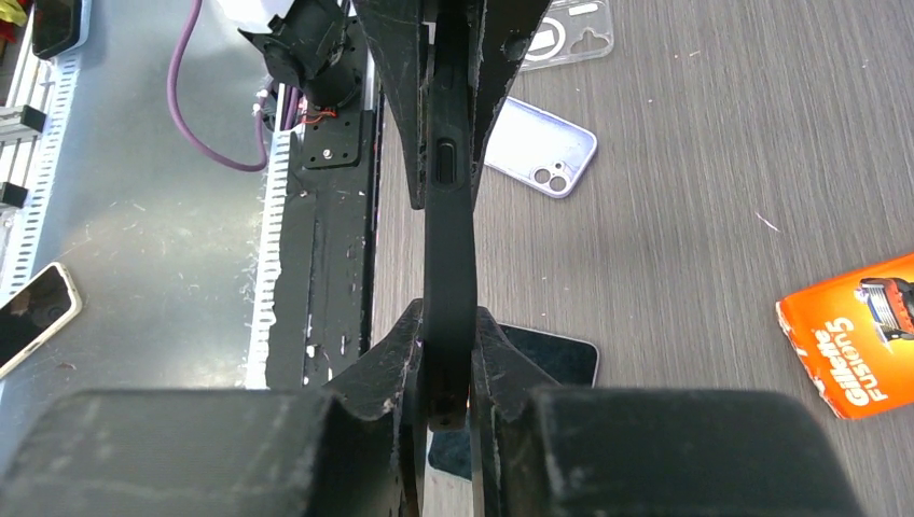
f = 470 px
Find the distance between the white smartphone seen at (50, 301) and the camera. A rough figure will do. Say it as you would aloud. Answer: Five hundred sixty-two millimetres
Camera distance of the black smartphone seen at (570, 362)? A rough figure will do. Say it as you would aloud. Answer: Four hundred sixteen millimetres
